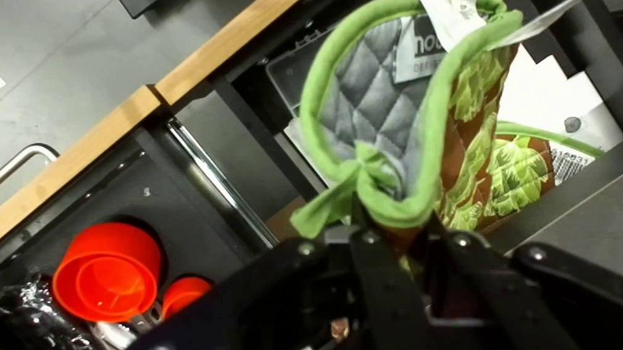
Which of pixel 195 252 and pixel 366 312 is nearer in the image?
pixel 366 312

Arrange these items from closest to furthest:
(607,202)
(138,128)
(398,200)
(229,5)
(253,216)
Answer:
1. (398,200)
2. (607,202)
3. (138,128)
4. (253,216)
5. (229,5)

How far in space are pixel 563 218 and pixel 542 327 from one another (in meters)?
0.251

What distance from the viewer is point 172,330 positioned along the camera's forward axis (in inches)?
3.53

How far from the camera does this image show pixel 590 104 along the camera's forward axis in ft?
1.341

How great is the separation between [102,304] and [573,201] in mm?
411

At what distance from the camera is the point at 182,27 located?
3.592ft

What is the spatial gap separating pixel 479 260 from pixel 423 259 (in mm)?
27

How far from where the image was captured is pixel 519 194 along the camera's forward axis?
0.369 metres

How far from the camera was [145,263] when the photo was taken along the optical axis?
406mm

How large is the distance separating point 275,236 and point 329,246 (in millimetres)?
328

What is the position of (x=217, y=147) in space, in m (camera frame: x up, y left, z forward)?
(0.030, 0.100, 0.482)

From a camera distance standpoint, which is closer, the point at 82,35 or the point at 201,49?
the point at 201,49

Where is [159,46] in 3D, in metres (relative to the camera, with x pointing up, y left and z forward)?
(0.313, 0.369, 1.106)

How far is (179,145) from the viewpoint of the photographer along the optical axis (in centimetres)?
40.9

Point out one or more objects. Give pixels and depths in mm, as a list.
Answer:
- open drawer [250, 25]: 328 mm

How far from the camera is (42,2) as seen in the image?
1.095 metres

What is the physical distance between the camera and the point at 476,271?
0.105 m
